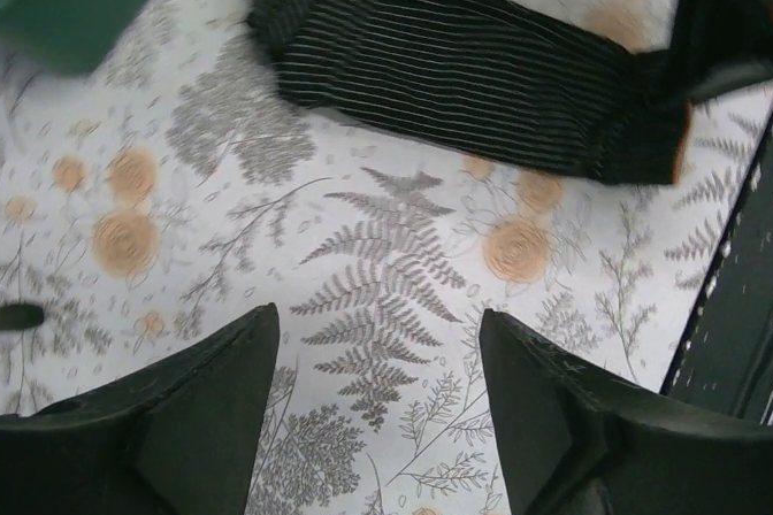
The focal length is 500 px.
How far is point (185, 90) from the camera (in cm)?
30.3
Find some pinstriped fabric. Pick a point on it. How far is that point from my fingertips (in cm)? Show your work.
Where the fingertips would meet: pixel (378, 324), depth ≈ 14.9 cm
Pinstriped fabric: pixel (445, 66), depth ≈ 29.0 cm
Forward = object depth - fingertip depth = 29.0 - 14.9 = 14.1 cm
Right of the fingertips ≈ 3.8 cm
Down from the fingertips ≈ -13.4 cm
Straight-line distance = √(forward² + right² + down²) = √(14.1² + 3.8² + (-13.4)²) = 19.8 cm
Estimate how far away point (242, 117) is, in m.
0.303
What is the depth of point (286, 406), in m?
0.297
